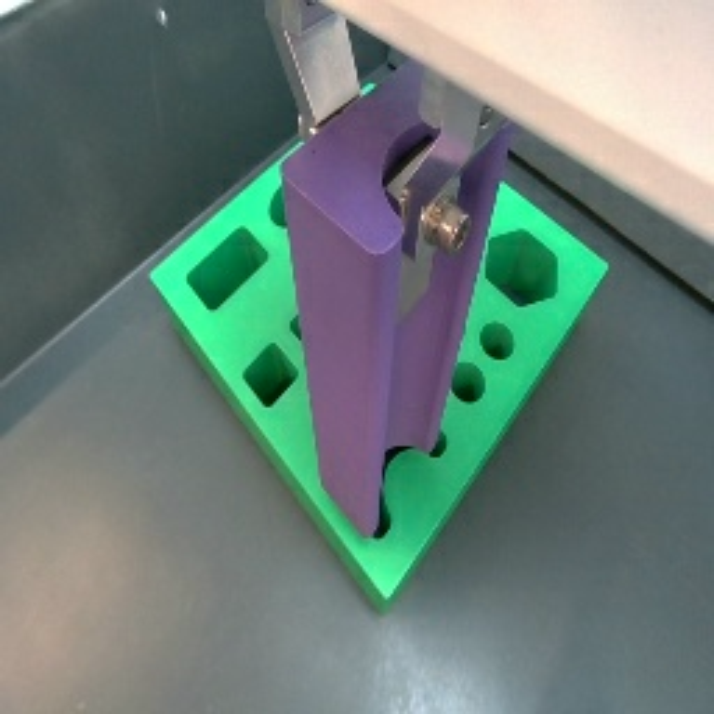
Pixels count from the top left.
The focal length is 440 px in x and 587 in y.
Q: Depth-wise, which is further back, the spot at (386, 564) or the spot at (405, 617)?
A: It's the spot at (405, 617).
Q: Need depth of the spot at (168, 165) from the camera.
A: Estimated at 36.1 cm.
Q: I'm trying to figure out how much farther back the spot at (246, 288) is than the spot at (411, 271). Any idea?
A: The gap is 17.0 cm.
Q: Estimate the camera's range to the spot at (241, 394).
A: Roughly 26.5 cm.
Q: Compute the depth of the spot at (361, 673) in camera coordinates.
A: Estimated at 24.8 cm.
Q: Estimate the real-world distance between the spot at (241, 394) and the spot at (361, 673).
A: That's roughly 14.0 cm.
